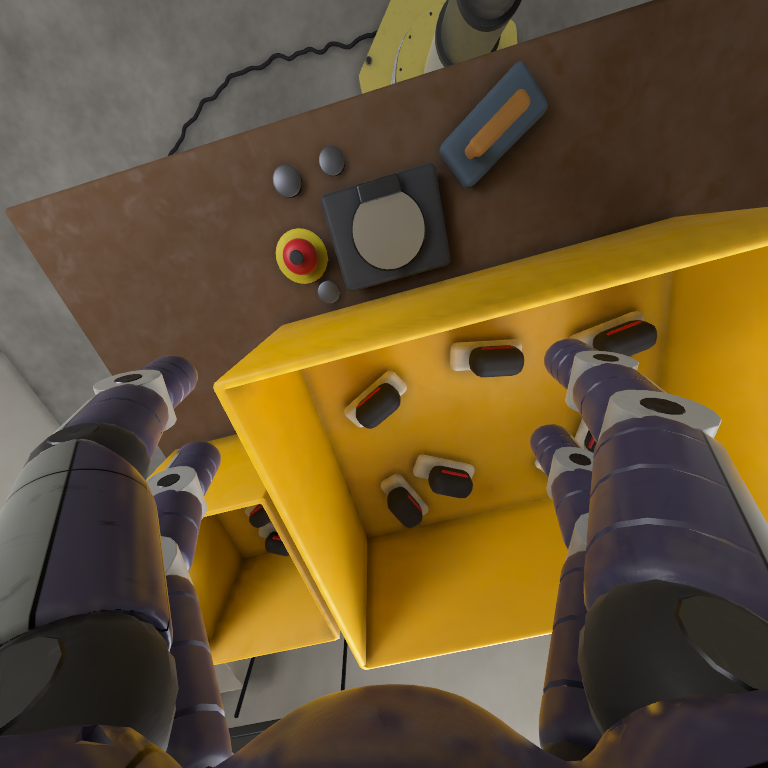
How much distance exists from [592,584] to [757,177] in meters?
0.997

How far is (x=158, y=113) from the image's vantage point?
3.849 ft

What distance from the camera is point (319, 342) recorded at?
1.458 feet

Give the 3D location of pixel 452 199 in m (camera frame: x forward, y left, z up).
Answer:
(0.617, -0.134, 0.360)

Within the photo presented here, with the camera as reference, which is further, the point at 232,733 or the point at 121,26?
the point at 232,733

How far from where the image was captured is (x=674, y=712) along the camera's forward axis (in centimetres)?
3.7

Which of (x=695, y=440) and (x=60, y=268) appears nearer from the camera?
(x=695, y=440)

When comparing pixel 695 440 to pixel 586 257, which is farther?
pixel 586 257

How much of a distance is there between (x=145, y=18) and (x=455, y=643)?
6.767 ft

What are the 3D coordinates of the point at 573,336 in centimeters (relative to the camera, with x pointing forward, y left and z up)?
(70.3, -42.2, 10.6)

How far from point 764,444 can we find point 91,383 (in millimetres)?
2377

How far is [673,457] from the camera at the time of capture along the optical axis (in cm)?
7.7

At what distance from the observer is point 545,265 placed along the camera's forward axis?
1.727 feet

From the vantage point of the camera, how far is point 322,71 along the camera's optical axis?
1.144 m

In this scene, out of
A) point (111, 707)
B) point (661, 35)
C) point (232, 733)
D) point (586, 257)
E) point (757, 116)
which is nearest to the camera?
point (111, 707)

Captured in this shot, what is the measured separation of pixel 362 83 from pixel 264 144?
0.856 meters

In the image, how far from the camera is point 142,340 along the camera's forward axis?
2.302ft

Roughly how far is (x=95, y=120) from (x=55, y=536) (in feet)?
5.941

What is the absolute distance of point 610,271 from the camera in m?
0.383

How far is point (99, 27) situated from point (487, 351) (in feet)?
5.595

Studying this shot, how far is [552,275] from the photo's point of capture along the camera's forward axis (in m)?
0.445

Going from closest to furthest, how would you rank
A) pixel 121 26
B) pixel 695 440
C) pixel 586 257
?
pixel 695 440 < pixel 586 257 < pixel 121 26

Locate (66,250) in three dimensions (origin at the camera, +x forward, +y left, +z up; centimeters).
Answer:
(62.6, 63.0, 26.5)
